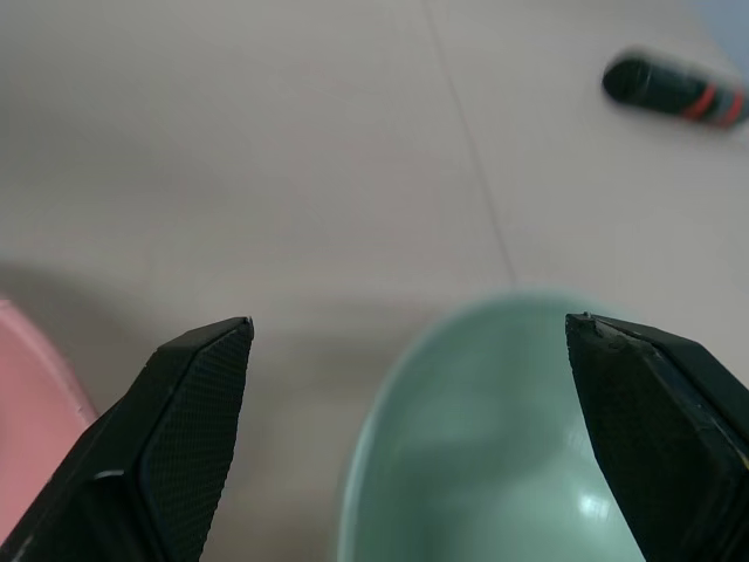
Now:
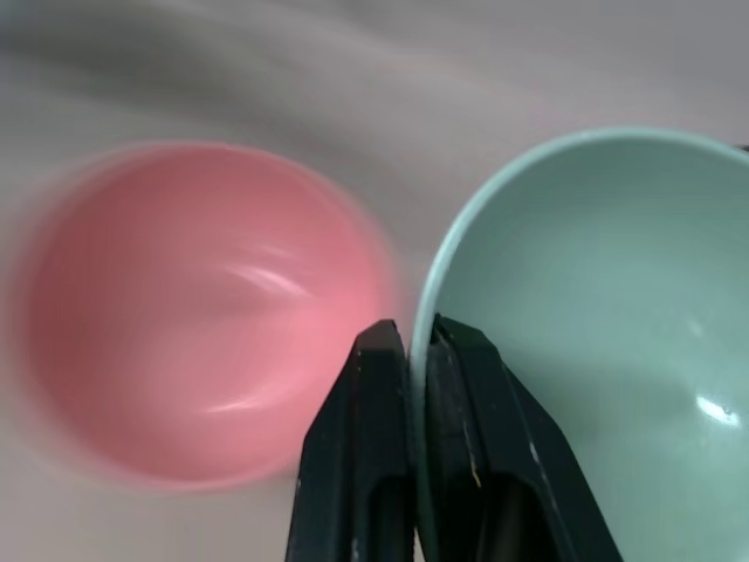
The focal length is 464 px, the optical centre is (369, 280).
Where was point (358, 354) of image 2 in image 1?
on the gripper
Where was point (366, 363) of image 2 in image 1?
on the gripper
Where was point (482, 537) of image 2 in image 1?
on the gripper
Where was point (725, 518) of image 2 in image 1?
out of view
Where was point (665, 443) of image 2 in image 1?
out of view
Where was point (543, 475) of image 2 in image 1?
on the gripper
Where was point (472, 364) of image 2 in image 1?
on the gripper
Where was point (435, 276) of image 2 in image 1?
moved
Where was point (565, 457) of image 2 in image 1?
on the gripper
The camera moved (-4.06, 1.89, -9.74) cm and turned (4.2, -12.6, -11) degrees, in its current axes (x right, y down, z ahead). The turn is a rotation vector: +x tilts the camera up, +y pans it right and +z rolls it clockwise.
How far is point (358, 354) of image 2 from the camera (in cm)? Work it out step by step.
Same point in image 1: it moves with the camera, so can't triangulate
Depth by eye ≈ 7.5 cm
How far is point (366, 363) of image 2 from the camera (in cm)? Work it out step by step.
Same point in image 1: it moves with the camera, so can't triangulate
Depth by eye ≈ 7.4 cm
